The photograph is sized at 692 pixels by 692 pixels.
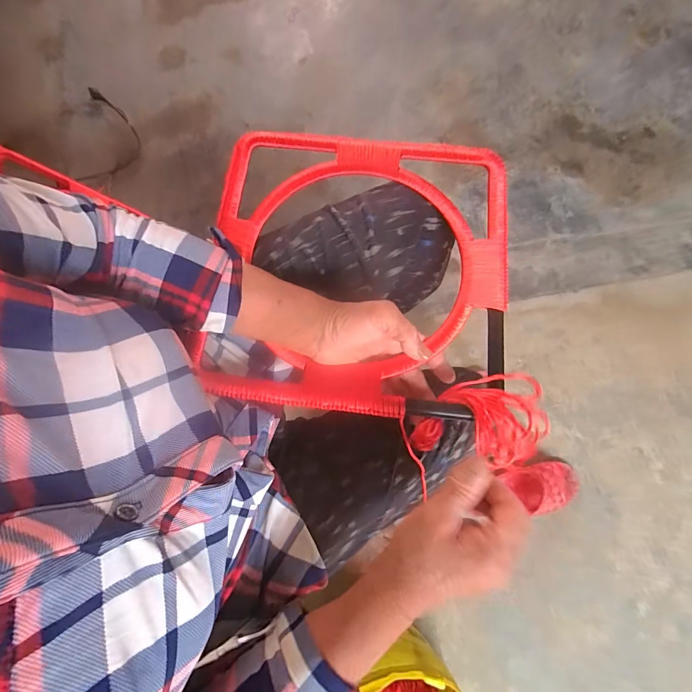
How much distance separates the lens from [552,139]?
102.6cm

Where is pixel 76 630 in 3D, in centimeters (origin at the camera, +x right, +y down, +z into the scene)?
(-13.5, 14.2, 17.9)

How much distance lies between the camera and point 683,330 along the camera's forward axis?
845 millimetres

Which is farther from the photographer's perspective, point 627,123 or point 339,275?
point 627,123

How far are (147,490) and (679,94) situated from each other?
1.610m

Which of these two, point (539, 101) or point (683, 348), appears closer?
point (683, 348)

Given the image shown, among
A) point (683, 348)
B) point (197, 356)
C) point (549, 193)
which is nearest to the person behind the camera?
point (197, 356)

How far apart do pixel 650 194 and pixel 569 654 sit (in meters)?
1.105

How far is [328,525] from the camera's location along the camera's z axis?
368 millimetres

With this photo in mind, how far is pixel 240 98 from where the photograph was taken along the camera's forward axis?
1.097 m

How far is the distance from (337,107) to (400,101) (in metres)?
0.181

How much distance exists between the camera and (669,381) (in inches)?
32.16

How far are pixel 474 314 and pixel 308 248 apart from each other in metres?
0.527

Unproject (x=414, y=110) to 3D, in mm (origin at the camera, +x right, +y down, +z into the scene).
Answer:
(192, -671, 1039)

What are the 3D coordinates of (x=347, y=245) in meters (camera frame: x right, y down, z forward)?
(0.000, -0.113, 0.410)

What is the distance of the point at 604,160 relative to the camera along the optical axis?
102.7cm

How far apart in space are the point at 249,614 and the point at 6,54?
168.2cm

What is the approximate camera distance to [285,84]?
1.079m

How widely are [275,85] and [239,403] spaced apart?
1.110 meters

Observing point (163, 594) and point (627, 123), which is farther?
point (627, 123)

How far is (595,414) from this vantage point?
796 millimetres

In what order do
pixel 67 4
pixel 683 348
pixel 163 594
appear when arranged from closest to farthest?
pixel 163 594, pixel 683 348, pixel 67 4

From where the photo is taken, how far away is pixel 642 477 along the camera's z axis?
774mm
